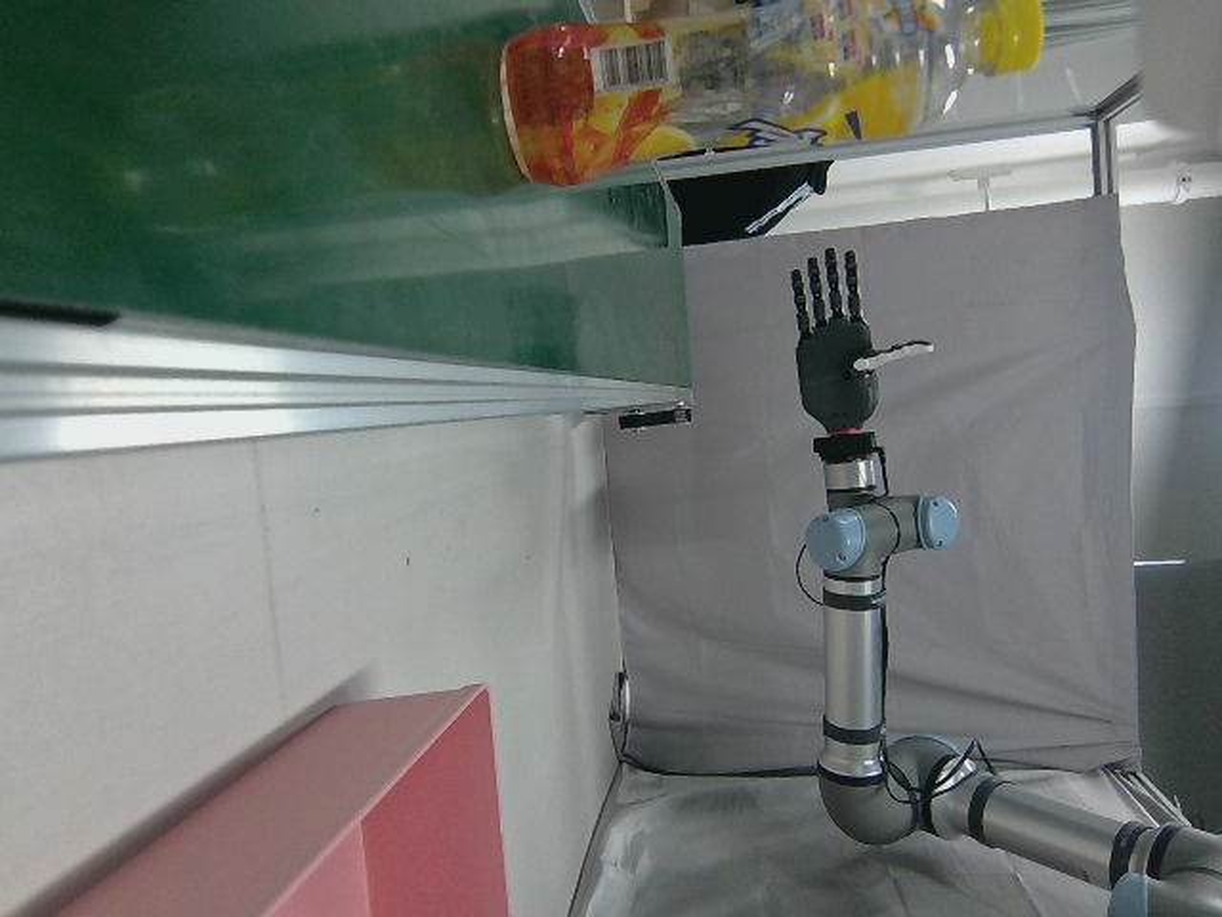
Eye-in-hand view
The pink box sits 62.1cm from the camera.
